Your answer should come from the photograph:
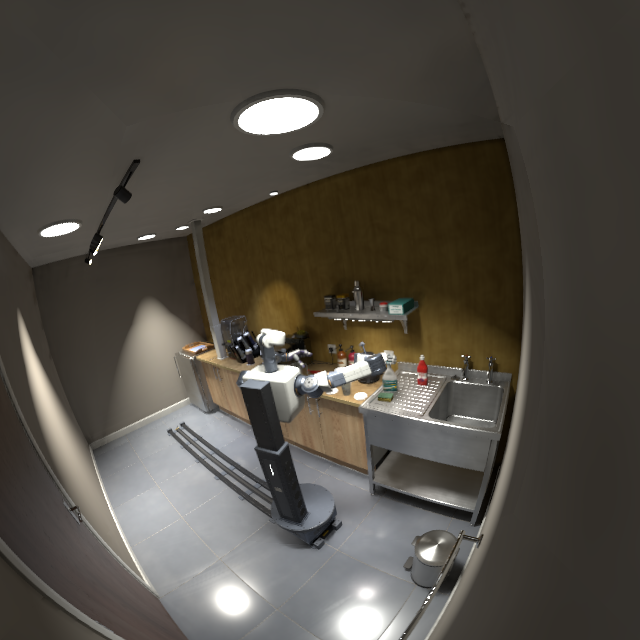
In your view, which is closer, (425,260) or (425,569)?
(425,569)

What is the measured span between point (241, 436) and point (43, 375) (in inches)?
88.07

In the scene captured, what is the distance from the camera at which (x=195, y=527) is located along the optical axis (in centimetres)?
174.9

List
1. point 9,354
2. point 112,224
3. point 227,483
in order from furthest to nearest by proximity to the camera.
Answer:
point 227,483 → point 112,224 → point 9,354

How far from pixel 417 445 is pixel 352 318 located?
1.020 meters

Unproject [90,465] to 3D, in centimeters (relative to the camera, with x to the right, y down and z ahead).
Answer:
(-241.7, 153.3, 205.1)

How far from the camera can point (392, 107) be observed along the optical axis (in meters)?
0.982

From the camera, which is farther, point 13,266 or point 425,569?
point 13,266

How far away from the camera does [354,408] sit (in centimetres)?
200.7

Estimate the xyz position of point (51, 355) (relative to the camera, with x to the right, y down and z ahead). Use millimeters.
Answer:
(-3319, 439, 2414)

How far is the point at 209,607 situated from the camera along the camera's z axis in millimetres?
1048

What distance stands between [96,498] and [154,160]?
243.9cm

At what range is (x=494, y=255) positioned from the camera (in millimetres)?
1539

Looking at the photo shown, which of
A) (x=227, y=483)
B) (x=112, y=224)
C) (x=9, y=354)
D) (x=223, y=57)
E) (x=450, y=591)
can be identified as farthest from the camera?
(x=227, y=483)

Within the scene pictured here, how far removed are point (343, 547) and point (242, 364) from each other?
2072 mm

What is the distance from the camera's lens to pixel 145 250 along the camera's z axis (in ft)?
11.143

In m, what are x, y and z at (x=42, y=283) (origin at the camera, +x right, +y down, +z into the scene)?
(-3.375, -0.444, 2.295)

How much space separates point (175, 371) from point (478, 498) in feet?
13.177

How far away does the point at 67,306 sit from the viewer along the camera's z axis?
8.487 feet

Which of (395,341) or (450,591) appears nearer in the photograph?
(450,591)

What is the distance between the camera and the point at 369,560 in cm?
138.9

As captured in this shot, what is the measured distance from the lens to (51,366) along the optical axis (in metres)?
2.164

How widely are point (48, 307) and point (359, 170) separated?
3772mm
